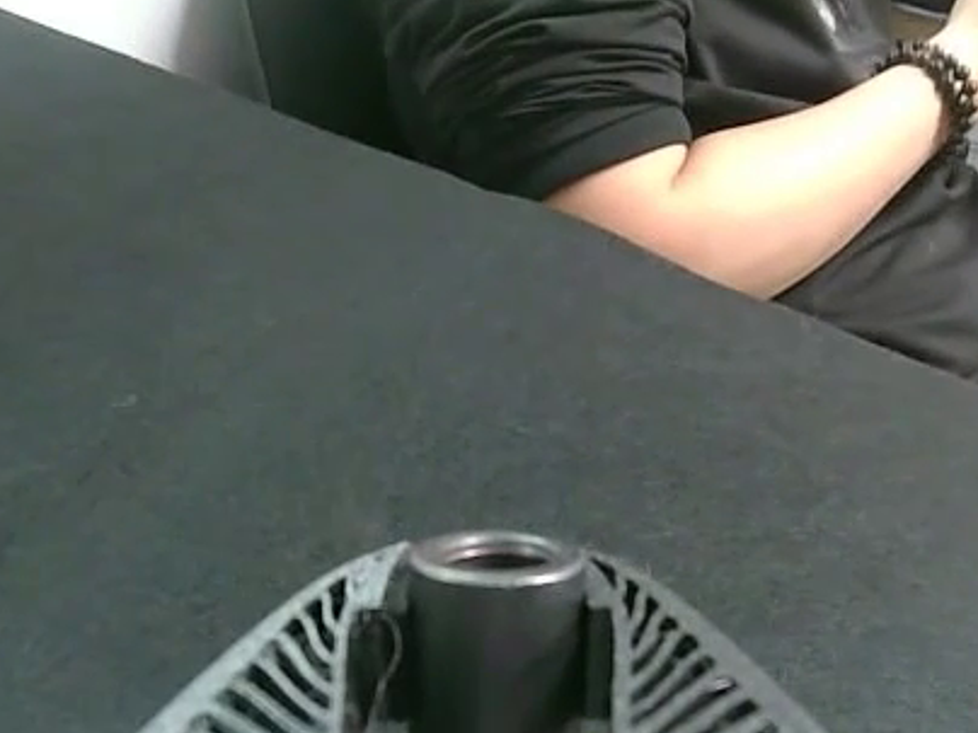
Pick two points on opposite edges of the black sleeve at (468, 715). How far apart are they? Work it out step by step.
Actual size: about 2.0 cm
Edge pixels: (401, 713), (580, 719)
Size in the image = sqrt((580 - 401)^2 + (719 - 713)^2) = 179 px
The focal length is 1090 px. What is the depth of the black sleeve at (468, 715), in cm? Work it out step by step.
Distance = focal length * actual size / size in the image = 1090 * 2.0 / 179 = 12.2 cm
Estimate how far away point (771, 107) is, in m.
0.553
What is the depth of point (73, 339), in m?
0.346
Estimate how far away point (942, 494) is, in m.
0.342
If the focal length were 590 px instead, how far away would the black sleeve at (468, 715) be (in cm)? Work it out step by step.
Distance = focal length * actual size / size in the image = 590 * 2.0 / 179 = 6.6 cm
